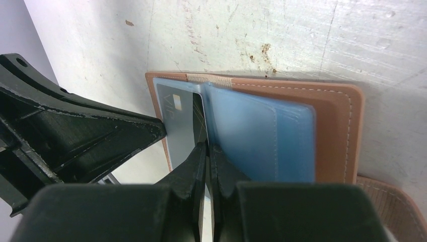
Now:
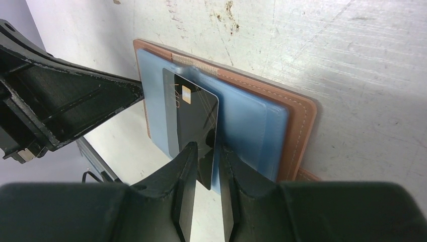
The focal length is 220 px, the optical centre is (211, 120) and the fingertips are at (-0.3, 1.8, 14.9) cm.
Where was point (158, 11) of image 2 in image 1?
[178, 40]
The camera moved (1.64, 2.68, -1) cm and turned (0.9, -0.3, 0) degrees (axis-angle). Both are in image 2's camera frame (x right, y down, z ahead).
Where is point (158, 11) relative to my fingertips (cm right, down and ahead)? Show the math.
In image 1: (178, 40)
Lens distortion: small
Without the rotation = (178, 40) rotated by (-0.9, 0.3, 0) degrees = (179, 44)
Shift in y = 44 − 11 = 33 px
Pixels from centre = 44 − 120 = -76 px
Depth = (focal length × move down − pixels from centre × move ahead) ÷ shift = (220 × 2.68 − (-76) × (-1)) ÷ 33 = (589.6 − 76) ÷ 33 = 513.6 ÷ 33 = 15.6 cm
Right of the camera = (x − centre x) × depth ÷ focal length = (158 − 211) × 15.6 ÷ 220 = -3.8 cm
Down from the camera = (y − centre y) × depth ÷ focal length = (11 − 120) × 15.6 ÷ 220 = -7.7 cm
Offset = (right, down, depth) − fingertips = (-3.8, -7.7, 15.6) − (-0.3, 1.8, 14.9) = (-3.5, -9.5, 0.7) cm
Between the fingers? no
